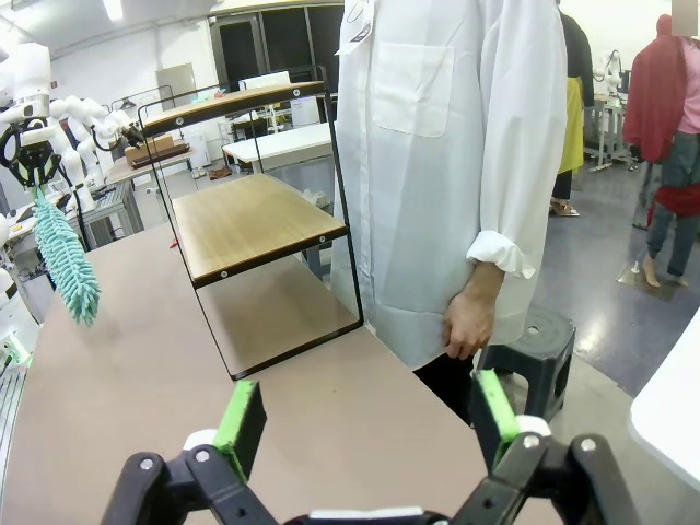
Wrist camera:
**Question:** the depth at the spot at (660,147), in m? Reply in plain English.
**Answer:** Roughly 1.379 m.

**Question:** The spot at (662,326) is how far from the camera, in m? Reply in plain English.
**Answer:** Depth: 1.453 m.

**Question:** Quick sanity check: the spot at (106,442) more than 0.2 m out from the camera? Reply YES or NO.
**Answer:** YES

